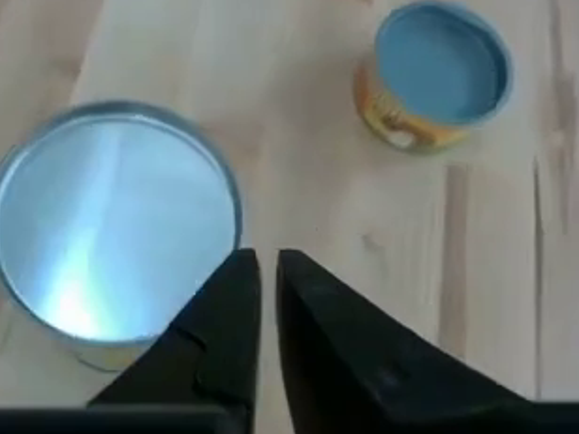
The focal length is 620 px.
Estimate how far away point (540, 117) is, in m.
0.305
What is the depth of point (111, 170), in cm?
16.9
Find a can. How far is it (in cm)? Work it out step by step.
Pixel: (433, 76)
Edges: (389, 144), (475, 15)
Apparent size = sqrt((475 - 389)^2 + (144 - 15)^2) = 155 px
True size: about 7.1 cm
Depth = focal length * true size / apparent size = 620 * 7.1 / 155 = 28.4 cm
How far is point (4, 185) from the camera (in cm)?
16.5
